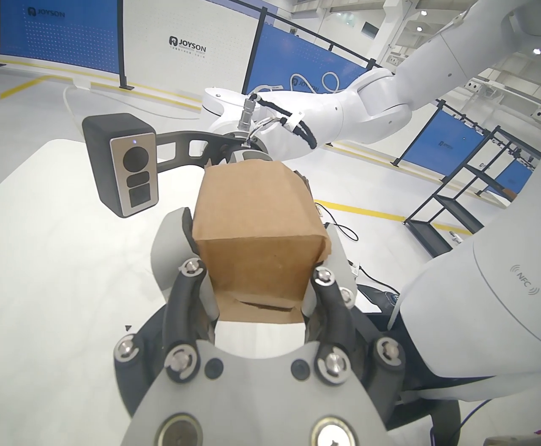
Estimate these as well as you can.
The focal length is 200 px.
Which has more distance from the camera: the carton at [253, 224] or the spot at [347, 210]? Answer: The spot at [347, 210]
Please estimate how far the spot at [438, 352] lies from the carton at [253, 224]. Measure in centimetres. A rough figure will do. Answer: 44cm
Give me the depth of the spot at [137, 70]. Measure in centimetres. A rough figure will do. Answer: 225cm
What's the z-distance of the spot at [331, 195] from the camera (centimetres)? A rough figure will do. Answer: 203cm
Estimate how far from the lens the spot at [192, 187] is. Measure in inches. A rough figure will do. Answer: 19in
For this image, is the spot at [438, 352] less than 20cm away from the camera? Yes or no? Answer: No
